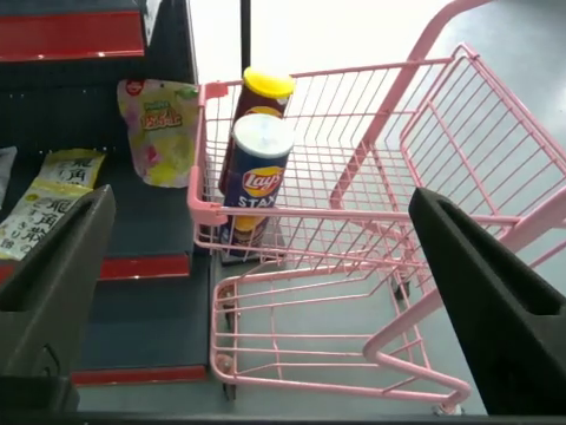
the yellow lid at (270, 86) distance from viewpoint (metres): 0.500
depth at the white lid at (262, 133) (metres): 0.428
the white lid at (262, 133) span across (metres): 0.067
